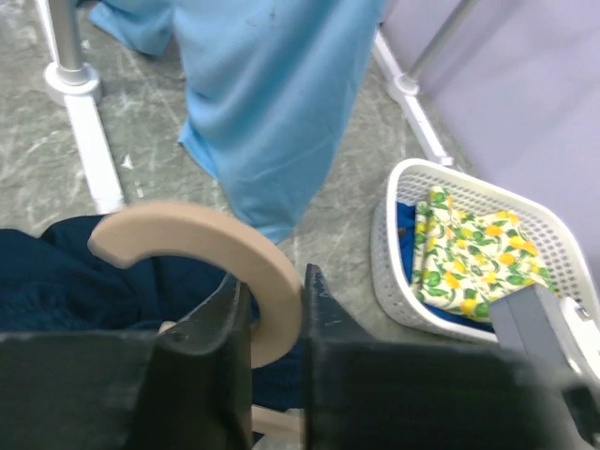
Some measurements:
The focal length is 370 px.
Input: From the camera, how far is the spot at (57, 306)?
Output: about 27.3 centimetres
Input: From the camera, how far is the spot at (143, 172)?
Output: about 44.2 centimetres
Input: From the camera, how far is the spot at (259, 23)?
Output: about 27.8 centimetres
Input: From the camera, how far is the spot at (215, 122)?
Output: about 40.5 centimetres
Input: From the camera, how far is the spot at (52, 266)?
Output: about 28.6 centimetres
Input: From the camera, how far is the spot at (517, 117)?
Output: about 66.9 centimetres
